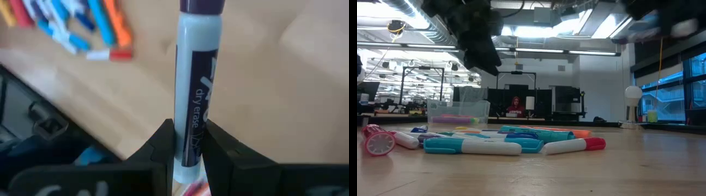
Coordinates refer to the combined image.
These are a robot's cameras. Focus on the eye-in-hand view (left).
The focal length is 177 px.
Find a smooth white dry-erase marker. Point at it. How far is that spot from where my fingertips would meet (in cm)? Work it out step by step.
Where the fingertips would meet: pixel (191, 127), depth ≈ 10.9 cm
Smooth white dry-erase marker: pixel (197, 93), depth ≈ 7.3 cm
Ahead = object depth − fingertip depth = 7.3 − 10.9 = -3.6 cm
Right of the fingertips ≈ -0.1 cm
Down from the fingertips ≈ -2.0 cm
Total distance = √(ahead² + right² + down²) = √((-3.6)² + (-0.1)² + (-2.0)²) = 4.1 cm
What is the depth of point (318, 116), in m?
0.223
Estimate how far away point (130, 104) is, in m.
0.310
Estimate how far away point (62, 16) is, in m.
0.288
